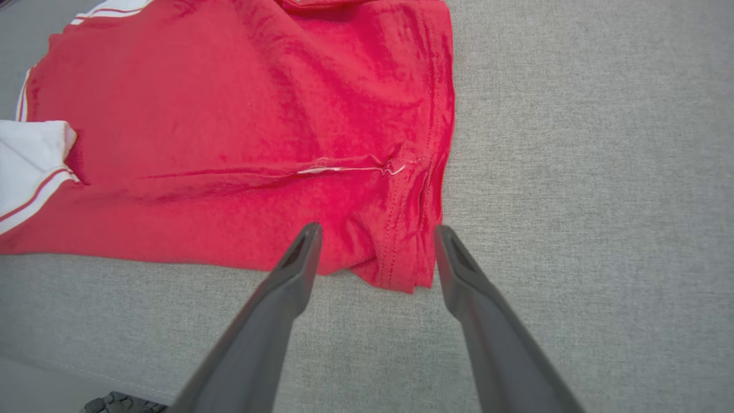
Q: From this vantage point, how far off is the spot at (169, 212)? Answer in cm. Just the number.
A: 20.0
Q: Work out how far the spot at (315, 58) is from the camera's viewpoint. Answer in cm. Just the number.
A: 19.8
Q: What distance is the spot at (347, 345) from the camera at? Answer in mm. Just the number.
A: 168
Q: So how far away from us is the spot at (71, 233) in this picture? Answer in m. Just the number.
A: 0.216
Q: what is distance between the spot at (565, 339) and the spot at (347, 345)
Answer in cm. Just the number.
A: 12.1
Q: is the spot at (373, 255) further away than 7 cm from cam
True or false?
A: True.
